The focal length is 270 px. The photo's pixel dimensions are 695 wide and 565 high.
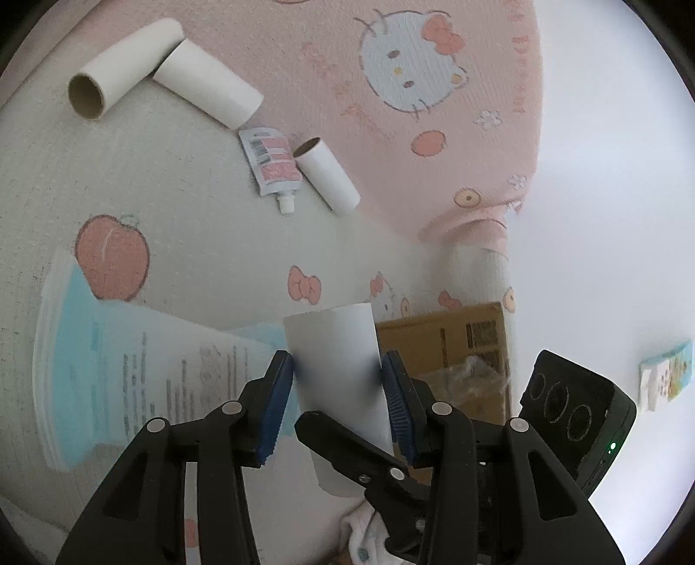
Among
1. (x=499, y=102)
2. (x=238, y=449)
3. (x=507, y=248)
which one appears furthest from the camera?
(x=507, y=248)

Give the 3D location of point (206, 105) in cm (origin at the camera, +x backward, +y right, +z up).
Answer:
(-15.4, -10.7, 14.5)

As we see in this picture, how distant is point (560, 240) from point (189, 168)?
0.793 meters

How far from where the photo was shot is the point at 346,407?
10.3 centimetres

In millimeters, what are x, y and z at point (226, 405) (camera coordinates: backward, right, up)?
(-74, -37, -37)

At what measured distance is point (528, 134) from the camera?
1.180 feet

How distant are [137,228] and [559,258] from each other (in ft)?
2.668

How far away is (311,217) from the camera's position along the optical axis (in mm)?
298

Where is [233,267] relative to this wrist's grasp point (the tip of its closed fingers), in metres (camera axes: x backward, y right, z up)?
(-0.065, -0.085, 0.051)

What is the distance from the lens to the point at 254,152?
216mm

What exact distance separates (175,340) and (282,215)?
179 mm

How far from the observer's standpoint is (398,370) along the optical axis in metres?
0.098

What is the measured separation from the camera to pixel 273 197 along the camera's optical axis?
0.804 feet

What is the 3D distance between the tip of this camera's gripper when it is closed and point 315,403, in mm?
30

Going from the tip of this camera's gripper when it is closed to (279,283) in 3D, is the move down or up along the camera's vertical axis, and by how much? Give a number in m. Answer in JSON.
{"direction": "up", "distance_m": 0.040}

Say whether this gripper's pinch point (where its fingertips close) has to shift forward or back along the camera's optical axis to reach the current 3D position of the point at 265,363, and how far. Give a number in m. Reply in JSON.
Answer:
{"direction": "forward", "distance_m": 0.028}

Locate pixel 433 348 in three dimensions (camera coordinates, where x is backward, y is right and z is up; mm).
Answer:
(-277, 101, -65)

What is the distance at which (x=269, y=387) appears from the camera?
8.8 cm

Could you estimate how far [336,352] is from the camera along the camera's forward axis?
0.342 ft

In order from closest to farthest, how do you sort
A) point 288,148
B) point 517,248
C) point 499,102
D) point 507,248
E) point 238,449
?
1. point 238,449
2. point 288,148
3. point 499,102
4. point 507,248
5. point 517,248

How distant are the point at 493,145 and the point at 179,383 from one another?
56.3 cm

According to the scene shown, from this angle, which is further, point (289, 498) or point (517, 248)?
point (517, 248)

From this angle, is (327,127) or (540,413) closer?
(540,413)

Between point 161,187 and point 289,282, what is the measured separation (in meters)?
0.146

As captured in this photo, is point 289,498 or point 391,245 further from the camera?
point 391,245

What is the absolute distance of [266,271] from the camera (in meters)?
0.227

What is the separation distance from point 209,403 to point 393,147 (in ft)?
1.333
